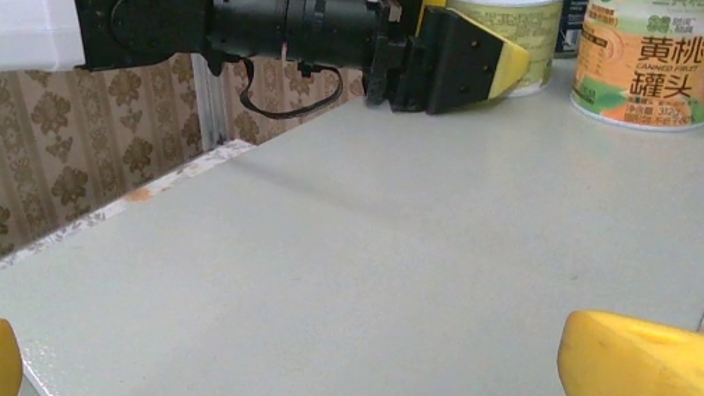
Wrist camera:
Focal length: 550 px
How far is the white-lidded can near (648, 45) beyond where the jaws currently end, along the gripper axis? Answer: Close to 8.1 inches.
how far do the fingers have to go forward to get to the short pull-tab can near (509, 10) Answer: I'd say 10.5 inches.
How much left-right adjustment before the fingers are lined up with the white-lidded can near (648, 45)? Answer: From here, 7.6 inches to the right.
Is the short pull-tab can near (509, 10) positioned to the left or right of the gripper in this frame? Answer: Going by the photo, right.
